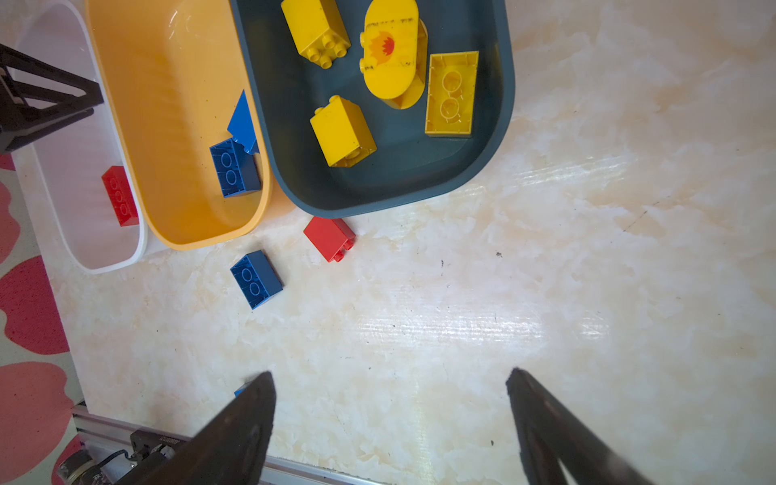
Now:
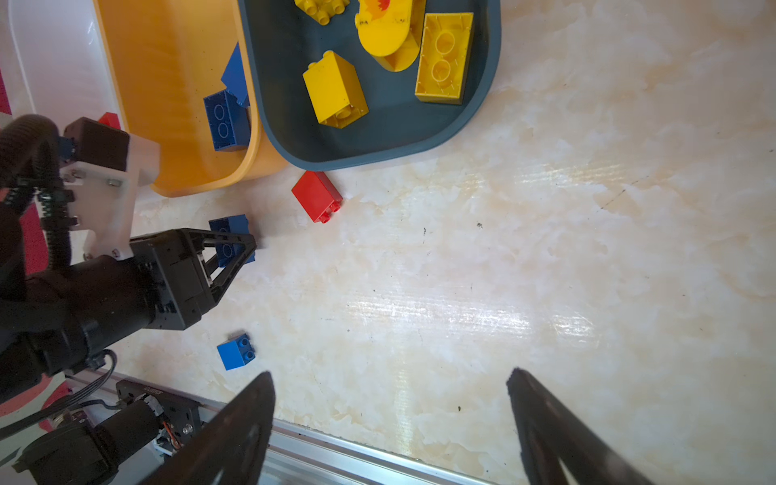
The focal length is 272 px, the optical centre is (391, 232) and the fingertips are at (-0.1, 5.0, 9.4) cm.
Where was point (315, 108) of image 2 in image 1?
[325, 152]
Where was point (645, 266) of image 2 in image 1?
[675, 287]
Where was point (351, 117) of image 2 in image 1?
[360, 156]
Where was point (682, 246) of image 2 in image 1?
[712, 264]
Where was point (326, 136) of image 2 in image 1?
[336, 177]
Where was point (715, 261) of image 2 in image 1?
[748, 277]
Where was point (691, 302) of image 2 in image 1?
[727, 321]
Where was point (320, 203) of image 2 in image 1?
[333, 242]
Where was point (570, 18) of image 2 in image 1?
[575, 47]
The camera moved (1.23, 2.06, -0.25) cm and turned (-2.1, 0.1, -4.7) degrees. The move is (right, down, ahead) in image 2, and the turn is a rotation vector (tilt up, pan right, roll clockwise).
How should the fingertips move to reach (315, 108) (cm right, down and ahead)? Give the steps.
Match in image 1: (325, 152)
Lens distortion: small, but non-square pixels can throw off triangulation
Depth ~ 21.5 cm
Right of the camera ~ -6.0 cm
Down from the camera ~ -9.2 cm
From the fingertips = (right, down, depth) - fingertips = (-6.0, -9.2, 21.5) - (-0.1, 5.0, 9.4) = (-5.9, -14.2, 12.1) cm
Would closing now pinch that exact spot? no
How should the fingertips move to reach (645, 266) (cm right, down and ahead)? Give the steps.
Match in image 1: (675, 287)
Lens distortion: small
With the camera's turn undone = (675, 287) rotated by (2.1, -0.1, 4.7) degrees = (667, 299)
Disparity in y = 299 - 266 = 33 px
Pixels from centre = 299 - 232 = 67 px
Depth = (focal length * move down - pixels from centre * move ahead) / disparity = (272 * 2.06 - 67 * (-0.25)) / 33 = (560.32 - (-16.75)) / 33 = 577.07 / 33 = 17.5 cm
Right of the camera = (x - centre x) * depth / focal length = (645 - 391) * 17.5 / 272 = 16.3 cm
Down from the camera = (y - centre y) * depth / focal length = (266 - 232) * 17.5 / 272 = 2.2 cm
From the fingertips = (right, down, depth) - fingertips = (16.3, 2.2, 17.5) - (-0.1, 5.0, 9.4) = (16.4, -2.8, 8.1) cm
Would closing now pinch that exact spot? no
